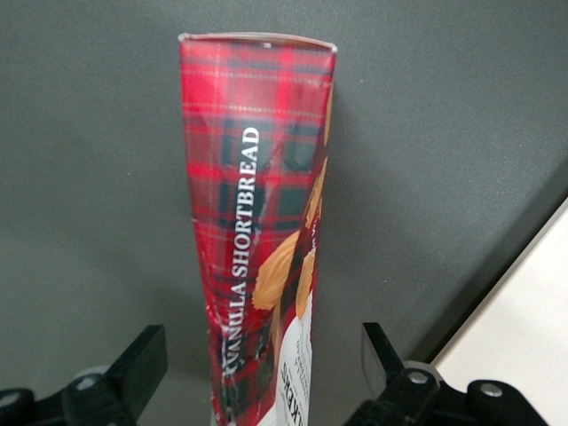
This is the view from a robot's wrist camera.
<question>Left of the end effector or right of it, where's the tray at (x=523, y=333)?</question>
<answer>right</answer>
<question>How far forward along the gripper's axis does the tray sit relative to the gripper's fingertips? (in centimetres) Leave out the unit.</question>
<answer>4.6</answer>
<question>Is the tartan box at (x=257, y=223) inside 3.6 centimetres of the manipulator's finger tips? Write 1 for yes and 0 for no.</question>
<answer>0</answer>
<question>What's the image-vertical offset of the tray from the gripper's line in the wrist camera? (in centimetres)</question>
<answer>down: 2.8</answer>
